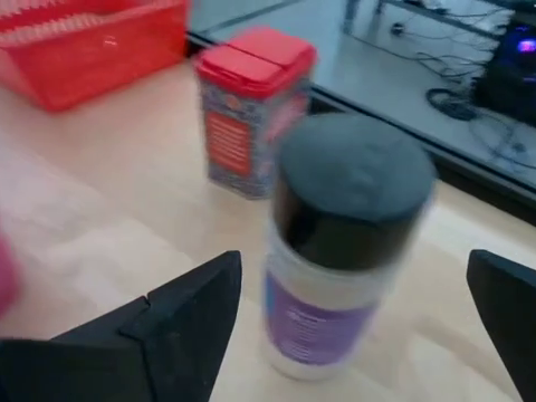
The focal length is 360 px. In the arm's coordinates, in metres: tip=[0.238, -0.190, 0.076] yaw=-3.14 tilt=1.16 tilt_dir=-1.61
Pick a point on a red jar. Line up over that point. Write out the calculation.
Red jar: pixel (252, 106)
Where the gripper would land: (354, 264)
Gap right in the picture: about -0.044 m
Gap up in the picture: about 0.099 m
Picture right, in the arm's axes = (cos(yaw), sin(yaw)) = (cos(-3.14), sin(-3.14)) = (-1.000, -0.002)
Picture up, in the arm's axes = (-sin(yaw), cos(yaw)) = (0.002, -1.000)
Move = gap right * picture right + gap up * picture up = -0.044 * (-1.000, -0.002) + 0.099 * (0.002, -1.000) = (0.044, -0.099) m
New position = tip + move = (0.238, -0.190) + (0.044, -0.099) = (0.282, -0.289) m
Distance to move = sqrt(0.044^2 + (-0.099)^2) = 0.108 m
Already lined up (within 0.02 m)? 0.108 >= 0.02, so no
